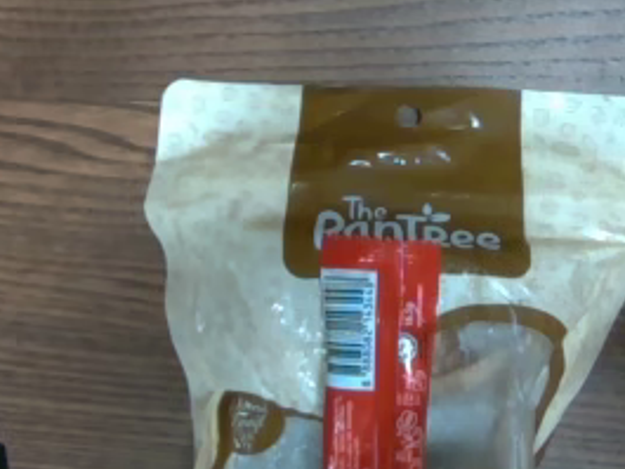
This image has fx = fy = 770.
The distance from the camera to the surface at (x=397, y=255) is 211 mm.
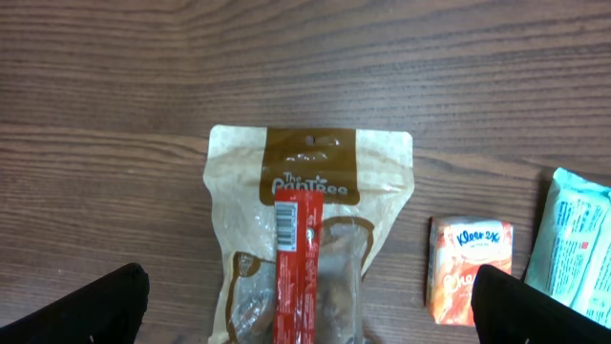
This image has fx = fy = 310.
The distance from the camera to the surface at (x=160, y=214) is 248 mm.
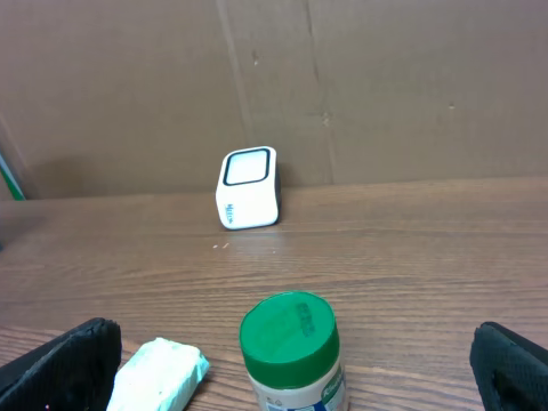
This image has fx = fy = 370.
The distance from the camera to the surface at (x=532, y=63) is 463 mm.
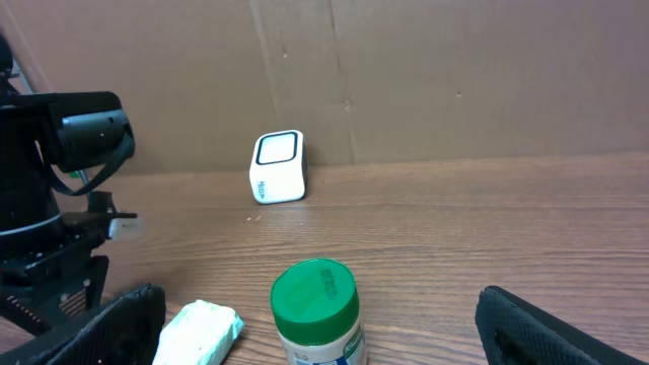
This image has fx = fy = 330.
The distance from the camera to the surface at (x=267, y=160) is 559 mm.
